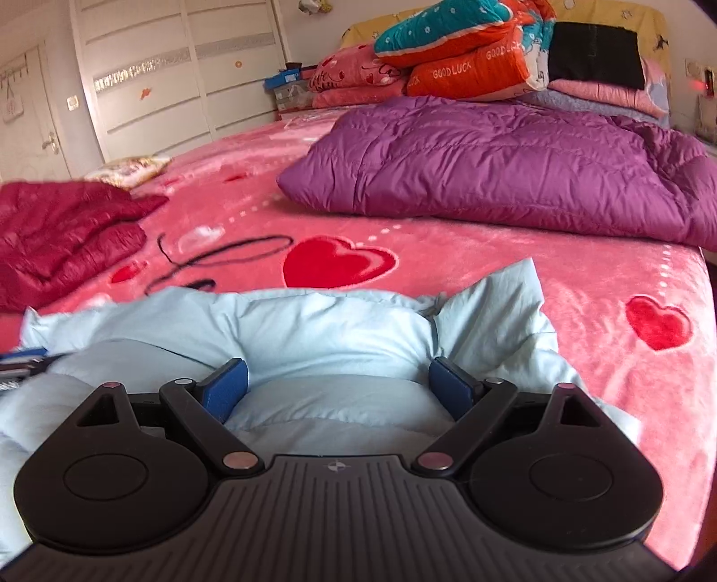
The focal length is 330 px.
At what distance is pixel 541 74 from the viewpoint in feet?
2.71

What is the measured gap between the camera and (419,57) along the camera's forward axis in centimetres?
105.1

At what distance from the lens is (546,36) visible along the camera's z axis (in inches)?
31.79

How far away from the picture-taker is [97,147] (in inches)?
66.76

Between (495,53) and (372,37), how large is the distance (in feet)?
3.73

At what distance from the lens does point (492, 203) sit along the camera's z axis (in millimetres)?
277

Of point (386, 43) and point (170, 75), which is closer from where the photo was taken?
point (386, 43)

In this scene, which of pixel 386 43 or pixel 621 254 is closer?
pixel 621 254

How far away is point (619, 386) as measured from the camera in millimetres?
136

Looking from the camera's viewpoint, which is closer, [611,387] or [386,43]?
[611,387]

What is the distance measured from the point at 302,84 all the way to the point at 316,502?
8.071ft

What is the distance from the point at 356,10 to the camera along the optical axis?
5.191 ft

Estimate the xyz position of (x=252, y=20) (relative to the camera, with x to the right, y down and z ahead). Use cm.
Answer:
(-77.0, -214.3, 191.7)

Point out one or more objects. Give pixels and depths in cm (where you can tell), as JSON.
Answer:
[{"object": "light blue jacket", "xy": [323, 331]}, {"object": "white wardrobe", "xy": [170, 76], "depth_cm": 175.7}, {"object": "purple jacket", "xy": [516, 166]}]

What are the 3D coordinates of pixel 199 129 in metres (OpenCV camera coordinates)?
(-1.104, -1.193, 2.083)

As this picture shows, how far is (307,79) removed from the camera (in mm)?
2060

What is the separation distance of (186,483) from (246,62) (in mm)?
2832

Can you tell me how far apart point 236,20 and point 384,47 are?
163.5 centimetres
